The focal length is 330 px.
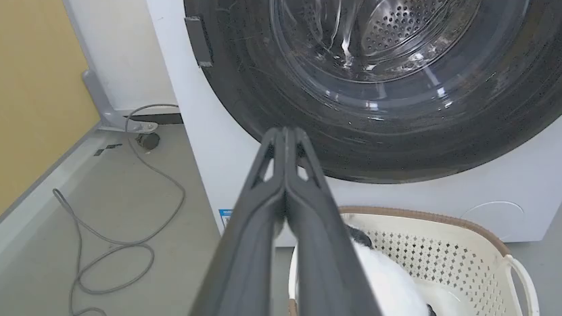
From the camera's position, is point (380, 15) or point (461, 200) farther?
point (461, 200)

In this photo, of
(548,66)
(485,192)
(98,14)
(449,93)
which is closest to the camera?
(548,66)

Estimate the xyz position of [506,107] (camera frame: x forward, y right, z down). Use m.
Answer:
(0.413, 0.293, -0.065)

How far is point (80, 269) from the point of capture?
30.05 inches

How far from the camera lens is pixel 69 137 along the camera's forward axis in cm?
99.1

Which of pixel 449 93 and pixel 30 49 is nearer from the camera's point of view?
pixel 449 93

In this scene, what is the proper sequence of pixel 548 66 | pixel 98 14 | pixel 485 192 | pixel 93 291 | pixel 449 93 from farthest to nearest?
pixel 98 14 → pixel 93 291 → pixel 485 192 → pixel 449 93 → pixel 548 66

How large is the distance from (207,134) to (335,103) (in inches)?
8.02

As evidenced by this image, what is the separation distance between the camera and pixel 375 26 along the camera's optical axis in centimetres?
43.6

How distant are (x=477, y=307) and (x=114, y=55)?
1.123m

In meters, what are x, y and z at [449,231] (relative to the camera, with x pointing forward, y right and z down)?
(0.541, 0.270, 0.118)

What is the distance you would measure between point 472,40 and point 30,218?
107.1 centimetres

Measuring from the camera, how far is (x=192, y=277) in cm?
70.9

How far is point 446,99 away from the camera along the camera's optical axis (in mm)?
453

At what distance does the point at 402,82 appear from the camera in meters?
0.471

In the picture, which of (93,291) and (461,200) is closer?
(461,200)

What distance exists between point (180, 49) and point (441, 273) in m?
0.562

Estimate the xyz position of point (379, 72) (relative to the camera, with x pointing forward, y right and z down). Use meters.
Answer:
(0.470, 0.142, -0.125)

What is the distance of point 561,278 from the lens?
0.588 m

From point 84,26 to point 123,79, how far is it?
0.632 ft

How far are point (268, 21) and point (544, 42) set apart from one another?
0.335m

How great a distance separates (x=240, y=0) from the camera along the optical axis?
0.374 meters

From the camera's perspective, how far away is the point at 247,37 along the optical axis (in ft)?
1.321
